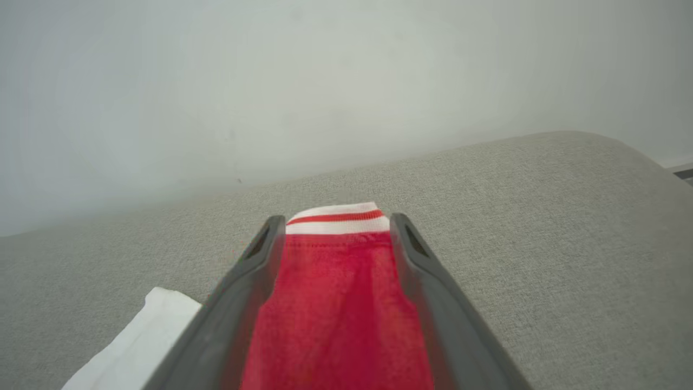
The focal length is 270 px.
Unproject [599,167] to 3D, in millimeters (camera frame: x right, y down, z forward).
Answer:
(230, -43, 230)

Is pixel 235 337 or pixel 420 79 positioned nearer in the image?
pixel 235 337

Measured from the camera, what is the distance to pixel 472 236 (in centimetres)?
19.7

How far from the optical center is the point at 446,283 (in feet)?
0.246

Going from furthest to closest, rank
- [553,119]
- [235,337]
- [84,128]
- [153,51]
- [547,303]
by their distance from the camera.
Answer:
[553,119] → [84,128] → [153,51] → [547,303] → [235,337]

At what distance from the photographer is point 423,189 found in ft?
0.803

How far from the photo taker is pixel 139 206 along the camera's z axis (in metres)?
0.504

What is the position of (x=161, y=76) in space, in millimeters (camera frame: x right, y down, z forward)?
(-261, -195, 361)

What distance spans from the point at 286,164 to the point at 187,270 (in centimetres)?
28.9

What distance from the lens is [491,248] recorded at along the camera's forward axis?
0.187m

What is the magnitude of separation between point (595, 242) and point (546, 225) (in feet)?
0.104

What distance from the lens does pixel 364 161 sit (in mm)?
488

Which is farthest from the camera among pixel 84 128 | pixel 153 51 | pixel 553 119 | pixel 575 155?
pixel 553 119

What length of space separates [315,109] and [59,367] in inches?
15.82

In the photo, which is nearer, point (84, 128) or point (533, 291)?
point (533, 291)

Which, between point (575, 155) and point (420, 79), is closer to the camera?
point (575, 155)

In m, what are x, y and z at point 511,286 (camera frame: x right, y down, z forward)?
(0.106, 0.046, 0.166)

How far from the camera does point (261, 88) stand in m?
0.387

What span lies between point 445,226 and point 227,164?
400 millimetres

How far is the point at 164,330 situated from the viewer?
183mm

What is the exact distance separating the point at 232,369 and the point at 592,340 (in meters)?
0.183

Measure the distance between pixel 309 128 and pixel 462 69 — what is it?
254 millimetres

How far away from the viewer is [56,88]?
351 millimetres
